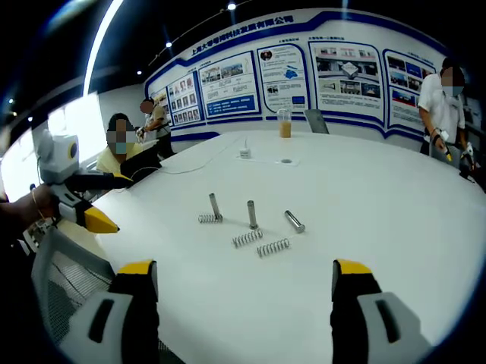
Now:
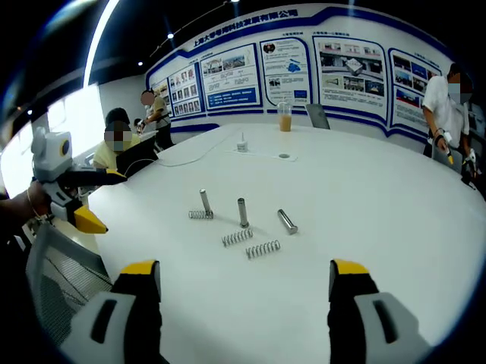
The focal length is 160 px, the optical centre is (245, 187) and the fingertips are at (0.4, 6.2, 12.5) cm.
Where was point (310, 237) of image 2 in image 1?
[317, 236]
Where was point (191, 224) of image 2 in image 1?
[201, 227]
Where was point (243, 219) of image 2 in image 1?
[252, 221]
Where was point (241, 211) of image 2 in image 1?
[251, 213]
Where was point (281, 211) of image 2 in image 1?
[288, 212]
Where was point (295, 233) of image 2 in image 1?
[303, 232]
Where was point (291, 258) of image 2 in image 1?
[299, 256]
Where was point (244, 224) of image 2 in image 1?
[254, 225]
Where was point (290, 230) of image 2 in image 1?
[298, 229]
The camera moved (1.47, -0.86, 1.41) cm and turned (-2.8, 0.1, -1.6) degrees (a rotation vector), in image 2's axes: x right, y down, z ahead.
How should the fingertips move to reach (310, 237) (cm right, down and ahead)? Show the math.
Match in image 1: (317, 236)
Lens distortion: too large to triangulate
Depth ≈ 24.3 cm
Right of the camera ≈ 10.9 cm
Down from the camera ≈ 8.4 cm
Offset = (right, down, depth) − fingertips = (10.9, 8.4, 24.3) − (0.4, 6.2, 12.5) = (10.5, 2.2, 11.8) cm
Between the fingers? no
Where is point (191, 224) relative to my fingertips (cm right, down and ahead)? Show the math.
Match in image 1: (201, 227)
Lens distortion: small
Without the rotation = (201, 227) rotated by (2.8, -0.1, 1.6) degrees = (200, 218)
Shift in x = 200 − 191 = 9 px, too small to triangulate
Depth ≈ 30.3 cm
Right of the camera ≈ -10.9 cm
Down from the camera ≈ 7.3 cm
Offset = (right, down, depth) − fingertips = (-10.9, 7.3, 30.3) − (0.4, 6.2, 12.5) = (-11.3, 1.1, 17.8) cm
Between the fingers? no
